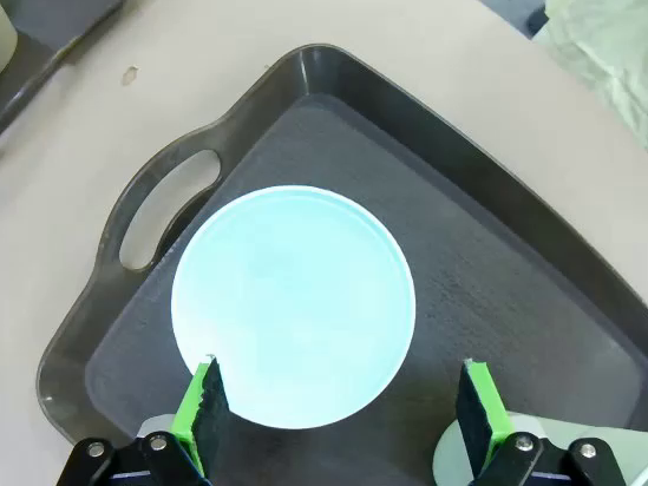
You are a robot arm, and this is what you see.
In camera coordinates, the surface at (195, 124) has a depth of 26.0 cm.
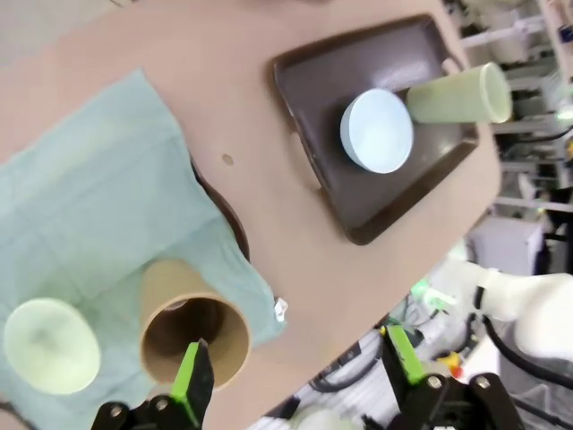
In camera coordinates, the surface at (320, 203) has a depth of 46.6 cm.
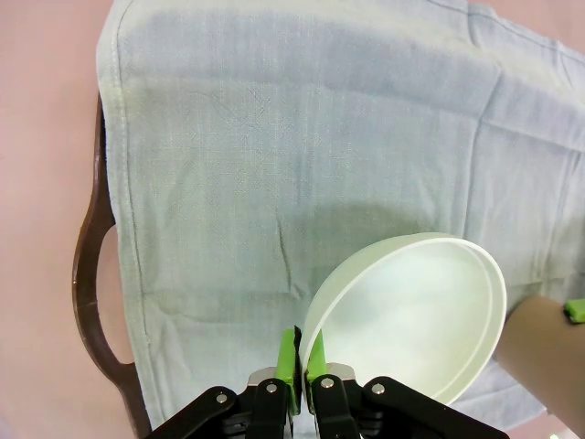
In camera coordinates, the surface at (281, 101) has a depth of 15.5 cm.
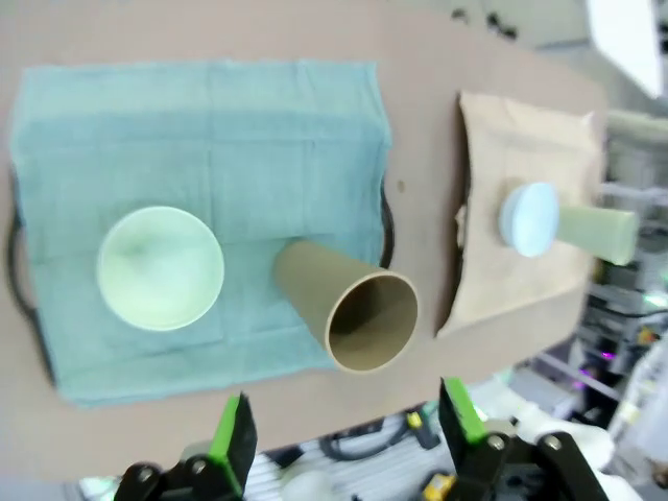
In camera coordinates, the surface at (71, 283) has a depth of 31.0 cm.
